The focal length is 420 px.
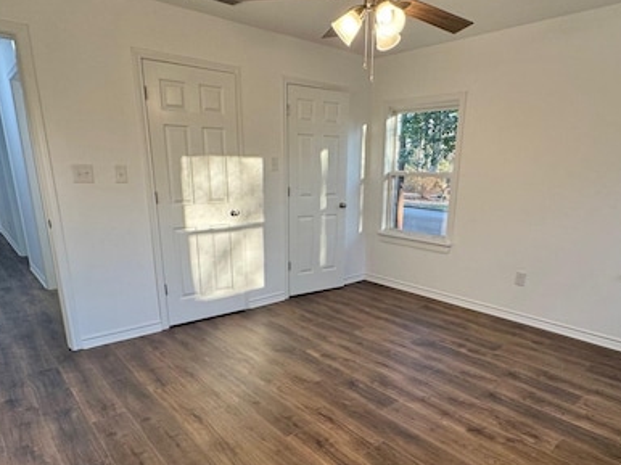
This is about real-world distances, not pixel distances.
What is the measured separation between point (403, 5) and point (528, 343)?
8.18ft

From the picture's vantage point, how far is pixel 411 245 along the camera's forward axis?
4.35 metres

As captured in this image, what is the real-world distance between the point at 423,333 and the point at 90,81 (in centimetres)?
297

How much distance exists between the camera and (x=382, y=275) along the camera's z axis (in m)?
4.72

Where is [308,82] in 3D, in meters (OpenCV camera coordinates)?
(0.00, -1.34, 4.07)

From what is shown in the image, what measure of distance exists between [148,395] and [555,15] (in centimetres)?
376

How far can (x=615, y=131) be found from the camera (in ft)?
9.51

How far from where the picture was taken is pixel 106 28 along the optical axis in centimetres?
303

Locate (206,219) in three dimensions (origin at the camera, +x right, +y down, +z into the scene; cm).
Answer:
(-85, -7, 358)

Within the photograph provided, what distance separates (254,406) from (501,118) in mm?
2994

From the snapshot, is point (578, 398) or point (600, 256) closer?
point (578, 398)

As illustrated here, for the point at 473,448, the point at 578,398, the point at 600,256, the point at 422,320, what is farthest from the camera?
the point at 422,320

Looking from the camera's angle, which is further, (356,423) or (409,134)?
(409,134)

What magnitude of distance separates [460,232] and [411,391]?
6.39ft

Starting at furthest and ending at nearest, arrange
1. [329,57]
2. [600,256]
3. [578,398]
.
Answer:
[329,57], [600,256], [578,398]

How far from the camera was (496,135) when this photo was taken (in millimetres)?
3586

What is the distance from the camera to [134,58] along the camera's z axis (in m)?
3.13

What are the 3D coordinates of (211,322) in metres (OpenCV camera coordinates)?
(-0.84, 0.81, 3.60)

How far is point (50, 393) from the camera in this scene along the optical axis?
8.06 ft

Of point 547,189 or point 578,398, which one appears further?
point 547,189

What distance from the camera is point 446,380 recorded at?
8.29 feet

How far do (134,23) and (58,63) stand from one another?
58cm

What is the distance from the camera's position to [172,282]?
3464 mm
